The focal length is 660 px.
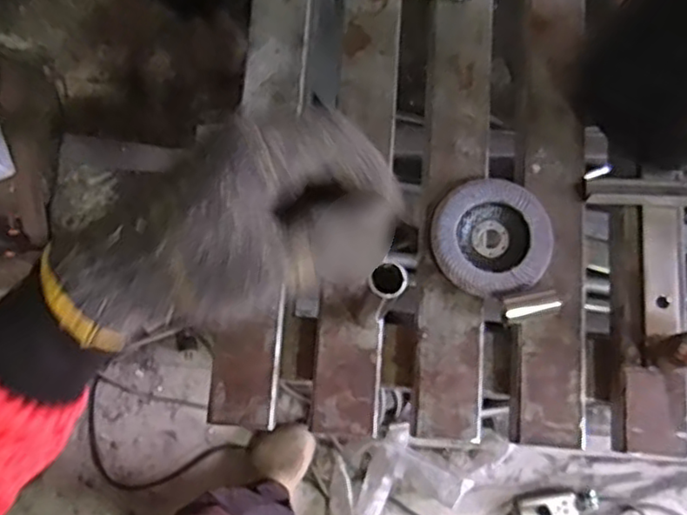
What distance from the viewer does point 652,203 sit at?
0.515m

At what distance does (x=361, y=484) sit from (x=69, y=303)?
3.381 ft

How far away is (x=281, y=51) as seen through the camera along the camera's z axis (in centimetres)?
54.0

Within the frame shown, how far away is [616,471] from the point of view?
1253 millimetres

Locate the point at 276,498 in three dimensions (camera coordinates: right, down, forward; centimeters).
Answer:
(-11.7, 41.8, 114.3)

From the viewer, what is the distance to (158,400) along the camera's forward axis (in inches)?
49.70

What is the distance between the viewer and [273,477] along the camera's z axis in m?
1.204

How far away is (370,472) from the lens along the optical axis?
1.218m

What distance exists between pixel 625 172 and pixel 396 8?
22.6 centimetres

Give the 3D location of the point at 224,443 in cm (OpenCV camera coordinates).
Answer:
(-22.6, 35.3, 125.1)

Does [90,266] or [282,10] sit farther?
[282,10]

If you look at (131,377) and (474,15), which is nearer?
(474,15)

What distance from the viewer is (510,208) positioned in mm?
513

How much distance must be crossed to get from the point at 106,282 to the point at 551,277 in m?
0.348

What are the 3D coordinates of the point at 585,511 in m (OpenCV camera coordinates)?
(0.441, 0.463, 1.225)

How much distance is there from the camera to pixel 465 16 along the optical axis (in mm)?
548

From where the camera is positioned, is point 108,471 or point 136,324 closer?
point 136,324

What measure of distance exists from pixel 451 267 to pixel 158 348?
92.2 cm

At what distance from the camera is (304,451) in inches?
48.13

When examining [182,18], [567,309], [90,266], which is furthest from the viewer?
[182,18]

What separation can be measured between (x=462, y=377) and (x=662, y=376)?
0.481 feet

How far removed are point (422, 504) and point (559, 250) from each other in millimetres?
858

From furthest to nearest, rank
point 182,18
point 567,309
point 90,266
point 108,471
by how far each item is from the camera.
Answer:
point 182,18, point 108,471, point 567,309, point 90,266
